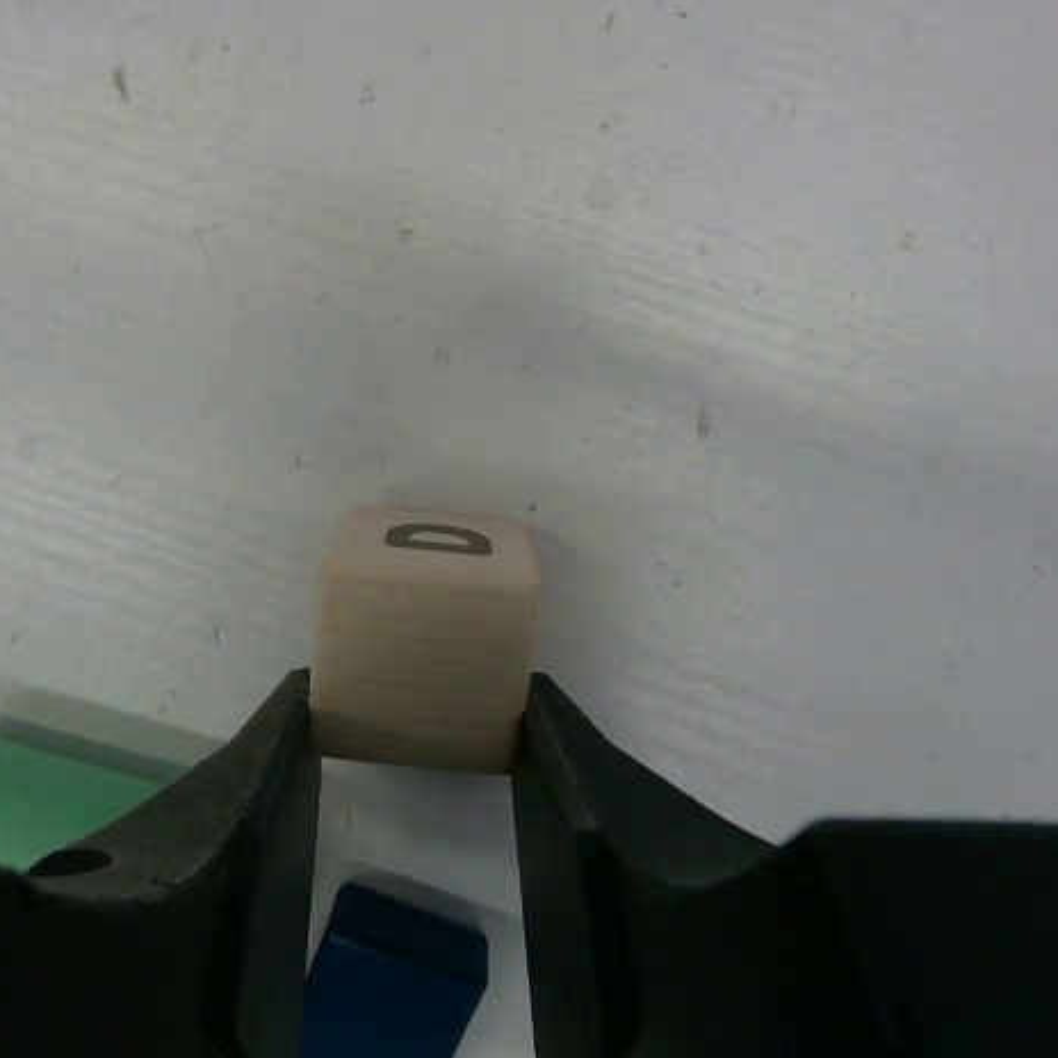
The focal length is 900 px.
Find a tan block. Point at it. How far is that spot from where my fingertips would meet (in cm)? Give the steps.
Where the fingertips would meet: at (422, 669), depth ~ 14.9 cm
Tan block: at (422, 635), depth ~ 12.4 cm
Ahead = object depth - fingertip depth = 12.4 - 14.9 = -2.5 cm
Right of the fingertips ~ 0.0 cm
Down from the fingertips ~ -0.8 cm
Distance = sqrt(ahead**2 + right**2 + down**2) = sqrt((-2.5)**2 + 0.0**2 + (-0.8)**2) = 2.6 cm
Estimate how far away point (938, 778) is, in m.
0.16
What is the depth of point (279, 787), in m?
0.10
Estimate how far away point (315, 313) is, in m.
0.14
